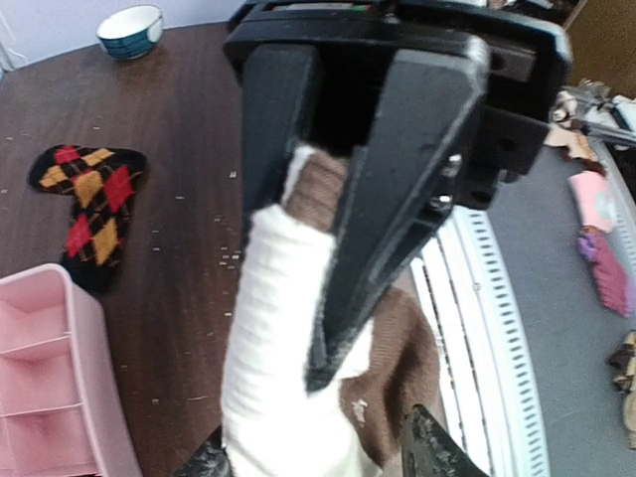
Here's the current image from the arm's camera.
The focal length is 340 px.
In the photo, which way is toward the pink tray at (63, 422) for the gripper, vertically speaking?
down

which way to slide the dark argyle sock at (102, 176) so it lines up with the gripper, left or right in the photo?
right

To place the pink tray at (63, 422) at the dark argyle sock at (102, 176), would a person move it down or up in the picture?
up

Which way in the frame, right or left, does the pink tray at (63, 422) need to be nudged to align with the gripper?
right

